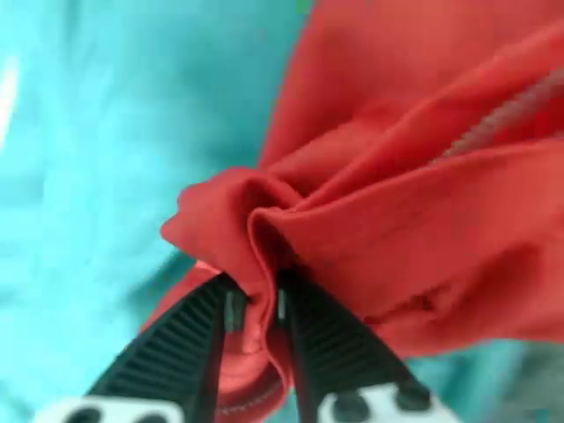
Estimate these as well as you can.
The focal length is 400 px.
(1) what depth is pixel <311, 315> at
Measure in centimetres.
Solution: 10.4 cm
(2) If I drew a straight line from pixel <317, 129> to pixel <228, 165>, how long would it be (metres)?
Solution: 0.037 m
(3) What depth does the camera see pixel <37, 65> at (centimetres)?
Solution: 14.1 cm
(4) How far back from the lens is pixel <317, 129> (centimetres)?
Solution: 13.5 cm
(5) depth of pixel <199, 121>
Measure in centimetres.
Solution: 14.6 cm
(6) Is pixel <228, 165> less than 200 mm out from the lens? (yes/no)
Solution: Yes
